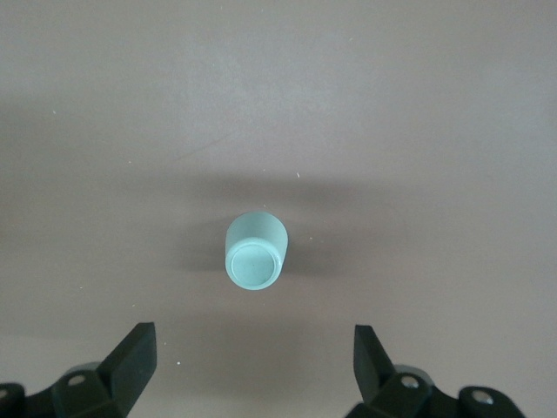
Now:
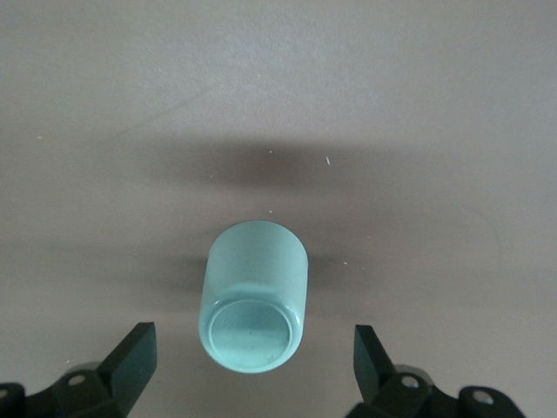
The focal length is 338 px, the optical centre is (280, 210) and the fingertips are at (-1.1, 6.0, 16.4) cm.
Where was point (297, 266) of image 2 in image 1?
[281, 237]
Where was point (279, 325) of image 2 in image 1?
[268, 259]
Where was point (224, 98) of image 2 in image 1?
[240, 140]
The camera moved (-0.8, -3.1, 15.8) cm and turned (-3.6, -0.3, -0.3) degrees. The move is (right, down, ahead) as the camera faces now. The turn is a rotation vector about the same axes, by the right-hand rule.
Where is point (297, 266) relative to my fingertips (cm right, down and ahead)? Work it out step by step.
In image 1: (281, 237)
Lens distortion: small
Corrected for the turn = (281, 237) rotated by (3.6, 0.3, 0.3) degrees = (283, 216)
Parallax in y = 216 - 266 = -50 px
Pixels from centre = 216 - 210 = 6 px
Depth = (focal length * move down - pixels from centre * move ahead) / parallax = (338 * (-3.1) - 6 * 15.8) / (-50) = (-1047.8 - 94.8) / (-50) = -1142.6 / (-50) = 22.9 cm
Right of the camera = (x - centre x) * depth / focal length = (297 - 280) * 22.9 / 338 = 1.2 cm
Down from the camera = (y - centre y) * depth / focal length = (266 - 210) * 22.9 / 338 = 3.8 cm
Offset = (right, down, depth) - fingertips = (1.2, 3.8, 22.9) - (-1.1, 6.0, 16.4) = (2.3, -2.2, 6.5) cm
Would closing now pinch that exact spot? no
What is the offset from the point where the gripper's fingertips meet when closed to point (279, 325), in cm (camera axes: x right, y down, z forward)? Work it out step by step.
In image 1: (268, 259)
Lens distortion: small
Corrected for the turn = (268, 259) rotated by (3.6, 0.3, 0.3) degrees = (270, 237)
Parallax in y = 237 - 325 = -88 px
Pixels from centre = 237 - 210 = 27 px
Depth = (focal length * move down - pixels from centre * move ahead) / parallax = (338 * (-3.1) - 27 * 15.8) / (-88) = (-1047.8 - 426.6) / (-88) = -1474.4 / (-88) = 16.8 cm
Right of the camera = (x - centre x) * depth / focal length = (279 - 280) * 16.8 / 338 = 0.0 cm
Down from the camera = (y - centre y) * depth / focal length = (325 - 210) * 16.8 / 338 = 5.7 cm
Offset = (right, down, depth) - fingertips = (0.0, 5.7, 16.8) - (-1.1, 6.0, 16.4) = (1.1, -0.3, 0.4) cm
Would closing now pinch that exact spot? yes
